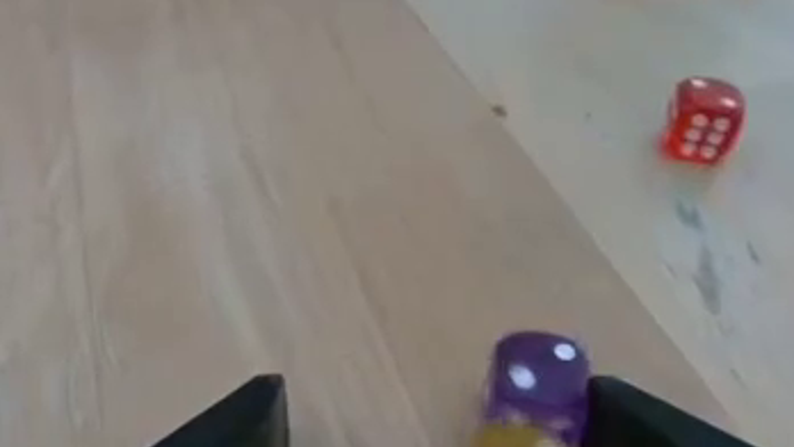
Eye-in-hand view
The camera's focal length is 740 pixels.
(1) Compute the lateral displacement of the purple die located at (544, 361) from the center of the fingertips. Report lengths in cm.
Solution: 1.6 centimeters to the right
